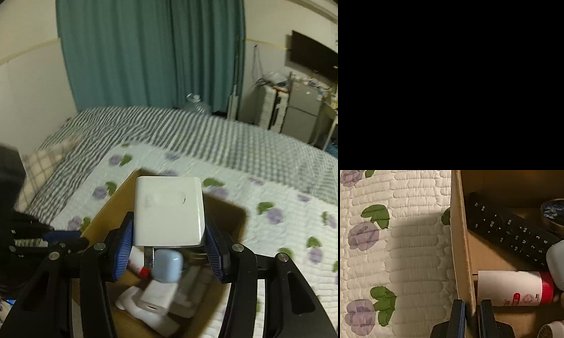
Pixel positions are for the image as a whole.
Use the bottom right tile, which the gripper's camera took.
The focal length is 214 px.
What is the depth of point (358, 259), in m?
0.237
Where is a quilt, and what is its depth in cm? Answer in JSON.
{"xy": [397, 237], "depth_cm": 24.4}
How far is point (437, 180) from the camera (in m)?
0.271
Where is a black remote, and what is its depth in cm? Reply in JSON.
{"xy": [508, 228], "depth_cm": 22.3}
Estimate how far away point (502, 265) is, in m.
0.235
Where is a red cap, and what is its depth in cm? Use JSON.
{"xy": [547, 287], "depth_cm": 19.3}
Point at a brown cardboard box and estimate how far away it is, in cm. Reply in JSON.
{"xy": [461, 237], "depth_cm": 13.8}
